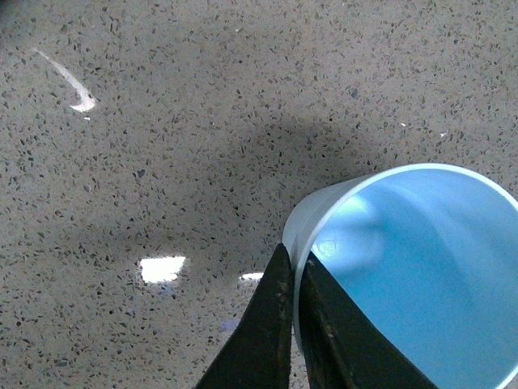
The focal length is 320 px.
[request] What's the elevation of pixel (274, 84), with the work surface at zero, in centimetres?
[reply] 0.0 centimeters.
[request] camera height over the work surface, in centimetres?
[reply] 16.7 centimeters.
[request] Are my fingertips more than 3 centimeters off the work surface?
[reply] Yes.
